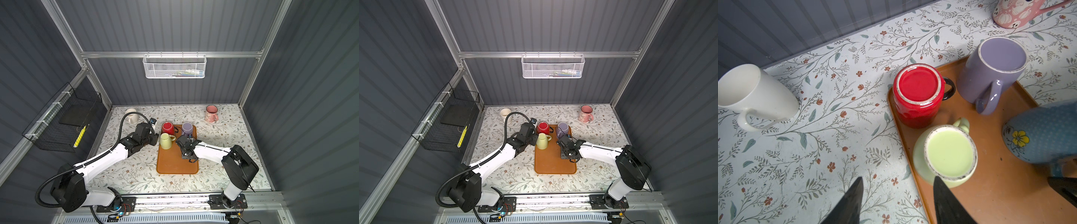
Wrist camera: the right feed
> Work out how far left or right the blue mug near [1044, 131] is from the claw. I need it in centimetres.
right by 19.3
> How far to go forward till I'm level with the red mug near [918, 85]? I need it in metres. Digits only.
0.133
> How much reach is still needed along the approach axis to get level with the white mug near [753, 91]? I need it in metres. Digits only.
0.144
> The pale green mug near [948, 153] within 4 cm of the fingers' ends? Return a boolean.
False
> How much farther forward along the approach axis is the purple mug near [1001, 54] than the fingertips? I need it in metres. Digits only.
0.157
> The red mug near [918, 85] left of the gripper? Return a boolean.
False
